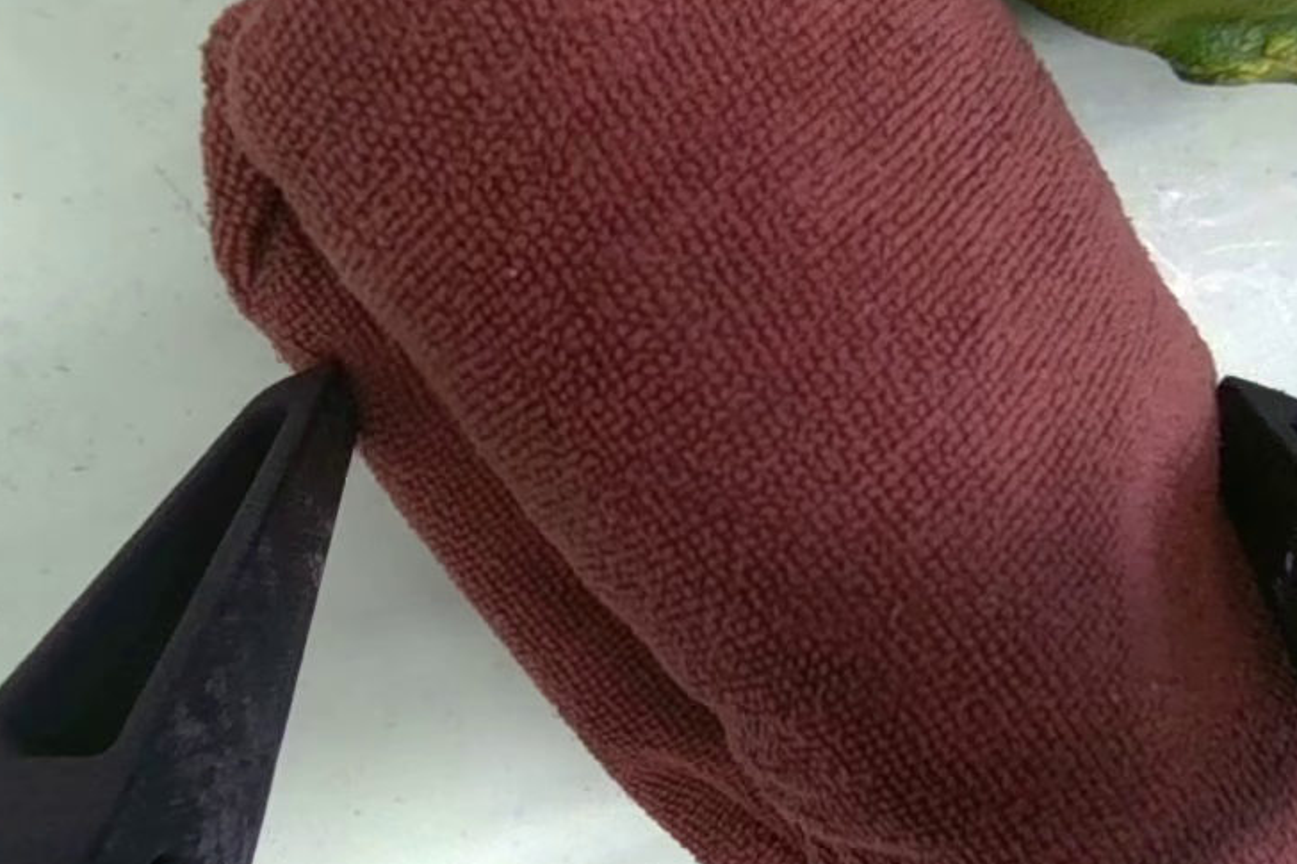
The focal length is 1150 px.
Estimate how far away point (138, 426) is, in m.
0.153
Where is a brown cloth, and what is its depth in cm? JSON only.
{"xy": [667, 205], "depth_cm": 8.7}
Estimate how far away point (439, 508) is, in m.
0.123
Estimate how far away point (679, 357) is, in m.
0.089
